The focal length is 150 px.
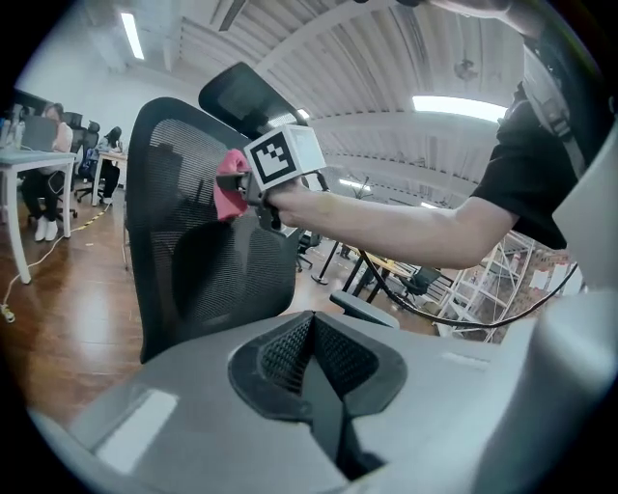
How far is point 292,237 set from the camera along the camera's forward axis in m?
0.46

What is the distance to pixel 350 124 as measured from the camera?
2.12 metres

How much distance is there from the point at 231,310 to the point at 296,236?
0.942 ft

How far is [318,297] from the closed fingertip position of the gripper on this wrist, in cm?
168.6

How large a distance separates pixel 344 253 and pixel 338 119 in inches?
116.79

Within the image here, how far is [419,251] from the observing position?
18.3 centimetres

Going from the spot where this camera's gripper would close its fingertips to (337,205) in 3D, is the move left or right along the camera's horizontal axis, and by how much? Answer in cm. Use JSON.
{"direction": "right", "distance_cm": 2.7}

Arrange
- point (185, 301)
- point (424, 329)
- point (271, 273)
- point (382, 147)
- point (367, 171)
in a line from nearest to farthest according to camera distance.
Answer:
1. point (185, 301)
2. point (271, 273)
3. point (424, 329)
4. point (382, 147)
5. point (367, 171)

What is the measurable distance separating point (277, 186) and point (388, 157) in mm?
3774

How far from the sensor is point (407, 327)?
1787mm

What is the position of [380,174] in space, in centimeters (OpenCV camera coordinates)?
(168.4, -169.3, 318.1)

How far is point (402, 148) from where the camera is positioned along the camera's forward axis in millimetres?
2336

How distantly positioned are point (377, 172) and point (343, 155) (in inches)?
45.96

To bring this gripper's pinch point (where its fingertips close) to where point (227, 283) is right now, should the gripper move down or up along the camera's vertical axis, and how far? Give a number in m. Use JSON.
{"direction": "down", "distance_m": 0.034}

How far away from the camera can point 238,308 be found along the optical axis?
315 millimetres

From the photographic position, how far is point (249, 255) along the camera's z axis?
1.099 feet

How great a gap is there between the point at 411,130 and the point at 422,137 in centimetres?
58.4

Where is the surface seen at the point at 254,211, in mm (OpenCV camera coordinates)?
(-140, -77, 338)

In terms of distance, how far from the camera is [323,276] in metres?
2.30

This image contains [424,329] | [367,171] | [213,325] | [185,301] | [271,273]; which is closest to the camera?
[185,301]

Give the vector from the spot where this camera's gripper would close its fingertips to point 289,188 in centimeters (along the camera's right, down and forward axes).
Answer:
(-4.0, -13.2, 9.1)

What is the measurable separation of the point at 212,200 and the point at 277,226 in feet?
0.48

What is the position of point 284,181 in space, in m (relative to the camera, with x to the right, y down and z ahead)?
(-0.039, -0.088, 0.197)

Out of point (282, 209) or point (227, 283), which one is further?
point (227, 283)

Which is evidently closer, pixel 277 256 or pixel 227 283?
pixel 227 283

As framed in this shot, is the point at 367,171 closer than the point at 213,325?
No

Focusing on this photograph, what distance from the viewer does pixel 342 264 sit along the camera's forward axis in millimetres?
3398
